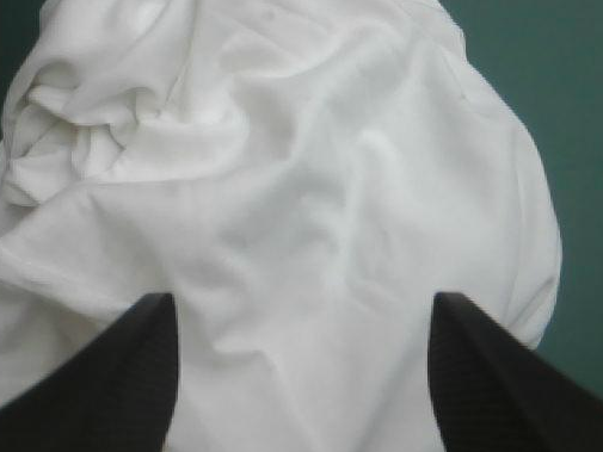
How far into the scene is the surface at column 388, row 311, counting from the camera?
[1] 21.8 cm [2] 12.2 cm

[1] 21.8 cm

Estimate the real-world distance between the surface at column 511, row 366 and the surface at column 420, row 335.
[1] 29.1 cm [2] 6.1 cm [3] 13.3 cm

[3] 13.3 cm

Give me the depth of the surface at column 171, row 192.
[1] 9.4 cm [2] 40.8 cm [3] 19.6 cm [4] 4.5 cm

[3] 19.6 cm

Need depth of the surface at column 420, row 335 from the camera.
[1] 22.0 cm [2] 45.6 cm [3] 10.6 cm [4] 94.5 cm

[1] 22.0 cm

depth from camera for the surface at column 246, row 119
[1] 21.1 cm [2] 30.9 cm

[1] 21.1 cm

